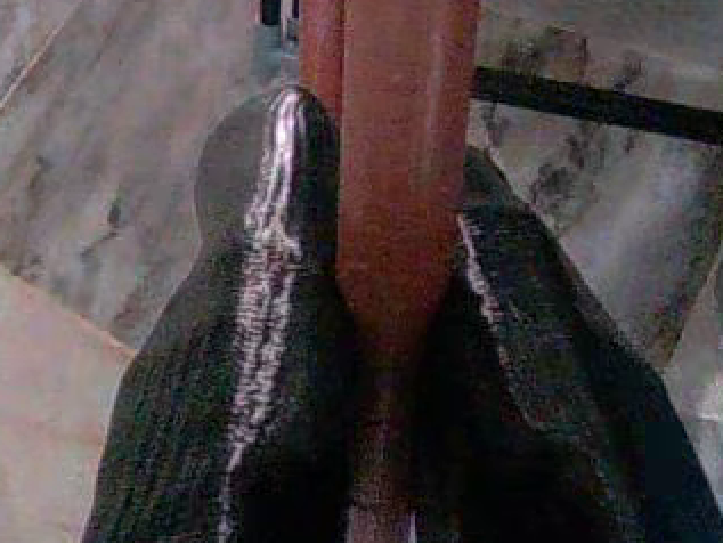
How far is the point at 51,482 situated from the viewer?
27.15 inches

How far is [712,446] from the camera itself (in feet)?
2.384

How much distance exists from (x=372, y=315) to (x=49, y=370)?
0.683m

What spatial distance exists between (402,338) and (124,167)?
70.4 cm

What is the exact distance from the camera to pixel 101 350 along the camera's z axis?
710 mm

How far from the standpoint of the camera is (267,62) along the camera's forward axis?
0.765 metres

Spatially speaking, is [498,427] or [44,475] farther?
[44,475]

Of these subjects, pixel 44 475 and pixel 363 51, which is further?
pixel 44 475

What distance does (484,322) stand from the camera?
2.55 inches

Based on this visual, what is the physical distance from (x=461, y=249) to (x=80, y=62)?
75.3 centimetres

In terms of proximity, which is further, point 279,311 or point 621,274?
point 621,274

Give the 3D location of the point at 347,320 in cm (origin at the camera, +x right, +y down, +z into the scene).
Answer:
(-0.1, 0.3, 6.9)

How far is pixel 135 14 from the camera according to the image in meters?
0.771

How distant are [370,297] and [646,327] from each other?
0.707 meters

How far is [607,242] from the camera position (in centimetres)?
75.2

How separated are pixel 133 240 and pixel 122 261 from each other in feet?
0.061

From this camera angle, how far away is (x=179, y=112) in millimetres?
753

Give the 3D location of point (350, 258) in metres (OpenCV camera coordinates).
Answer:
(-0.001, -0.001, 0.069)

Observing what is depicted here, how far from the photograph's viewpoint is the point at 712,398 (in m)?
0.734

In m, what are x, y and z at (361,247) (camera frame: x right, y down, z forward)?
(0.000, -0.002, 0.068)

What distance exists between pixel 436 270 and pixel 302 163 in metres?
0.016
